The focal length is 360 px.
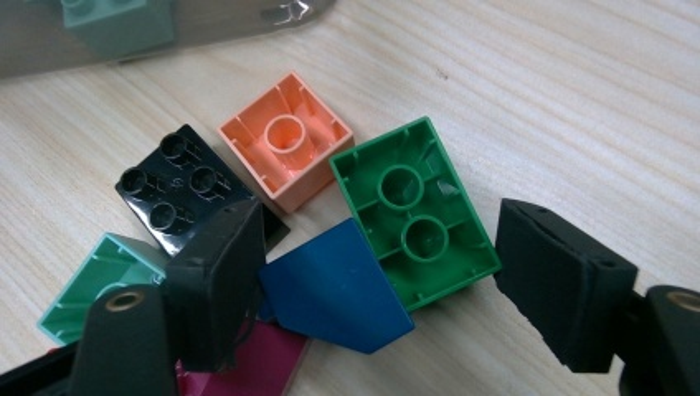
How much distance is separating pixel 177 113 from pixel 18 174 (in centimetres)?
6.8

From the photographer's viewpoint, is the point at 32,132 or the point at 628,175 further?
the point at 32,132

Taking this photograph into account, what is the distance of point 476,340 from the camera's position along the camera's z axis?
0.372ft

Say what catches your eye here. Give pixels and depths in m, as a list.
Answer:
- black block (177, 187): 0.114 m
- blue block (334, 289): 0.093 m
- green block (411, 215): 0.111 m
- orange block (284, 141): 0.122 m

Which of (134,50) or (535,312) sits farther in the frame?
(134,50)

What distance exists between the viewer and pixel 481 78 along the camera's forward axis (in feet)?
0.453

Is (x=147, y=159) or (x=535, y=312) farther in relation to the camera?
(x=147, y=159)

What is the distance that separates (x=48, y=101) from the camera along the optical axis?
5.99 inches

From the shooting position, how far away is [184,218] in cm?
10.9

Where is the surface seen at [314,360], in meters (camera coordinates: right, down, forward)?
(-0.011, 0.053, 0.116)

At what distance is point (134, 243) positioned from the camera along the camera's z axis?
0.375 feet

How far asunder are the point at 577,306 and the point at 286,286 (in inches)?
2.31

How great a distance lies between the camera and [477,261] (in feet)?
0.329

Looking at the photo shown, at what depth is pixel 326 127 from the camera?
4.87 inches

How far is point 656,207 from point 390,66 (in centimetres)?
10.6

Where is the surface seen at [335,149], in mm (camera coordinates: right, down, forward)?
(-4, -15, 114)

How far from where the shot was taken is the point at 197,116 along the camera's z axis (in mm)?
144

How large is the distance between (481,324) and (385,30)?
11.8cm
